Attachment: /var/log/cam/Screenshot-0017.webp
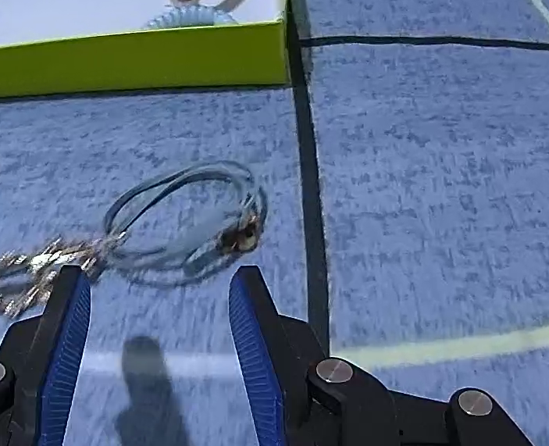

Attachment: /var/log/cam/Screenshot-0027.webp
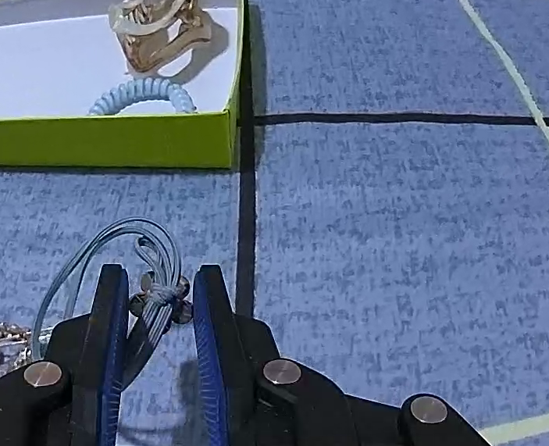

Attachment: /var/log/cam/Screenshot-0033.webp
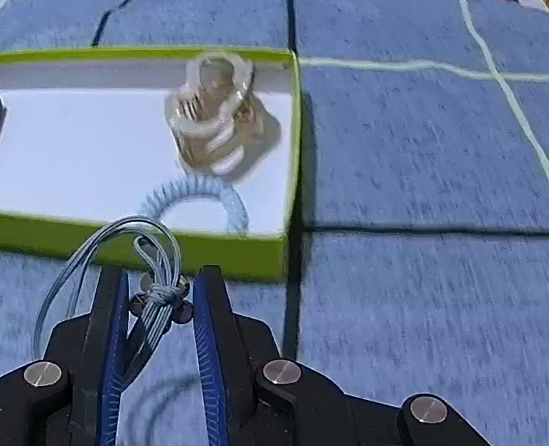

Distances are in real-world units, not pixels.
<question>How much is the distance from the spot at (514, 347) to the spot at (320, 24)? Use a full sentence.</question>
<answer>The real-world distance between the spot at (514, 347) and the spot at (320, 24) is approximately 290 mm.</answer>
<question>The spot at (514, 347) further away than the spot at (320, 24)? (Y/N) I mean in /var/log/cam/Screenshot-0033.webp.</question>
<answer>N</answer>
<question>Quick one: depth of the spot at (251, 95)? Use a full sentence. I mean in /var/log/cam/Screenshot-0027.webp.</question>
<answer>From the lens, the spot at (251, 95) is about 244 mm away.</answer>
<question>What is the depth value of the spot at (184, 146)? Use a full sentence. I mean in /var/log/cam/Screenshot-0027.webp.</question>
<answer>In camera coordinates, the spot at (184, 146) has a depth of 199 mm.</answer>
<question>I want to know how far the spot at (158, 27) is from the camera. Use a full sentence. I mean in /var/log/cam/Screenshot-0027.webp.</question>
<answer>In camera coordinates, the spot at (158, 27) has a depth of 219 mm.</answer>
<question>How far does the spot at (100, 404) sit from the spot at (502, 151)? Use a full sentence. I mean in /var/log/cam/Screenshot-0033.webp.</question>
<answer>distance from the spot at (502, 151) to the spot at (100, 404) is roughly 288 mm</answer>
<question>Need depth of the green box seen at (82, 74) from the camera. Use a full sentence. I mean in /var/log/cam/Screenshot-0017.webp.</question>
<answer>The z-distance from the camera to the green box seen at (82, 74) is 197 mm.</answer>
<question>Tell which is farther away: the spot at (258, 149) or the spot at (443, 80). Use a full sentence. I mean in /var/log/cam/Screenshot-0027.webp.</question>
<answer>As for the spot at (258, 149) and the spot at (443, 80), the farther away is the spot at (443, 80).</answer>
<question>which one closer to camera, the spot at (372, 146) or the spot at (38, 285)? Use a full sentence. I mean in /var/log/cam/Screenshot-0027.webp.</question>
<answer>Of the two, the spot at (372, 146) and the spot at (38, 285), the one nearest the camera is the spot at (38, 285).</answer>
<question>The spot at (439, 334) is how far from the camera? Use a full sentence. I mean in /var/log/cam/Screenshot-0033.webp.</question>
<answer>The spot at (439, 334) appears at a camera distance of 207 mm.</answer>
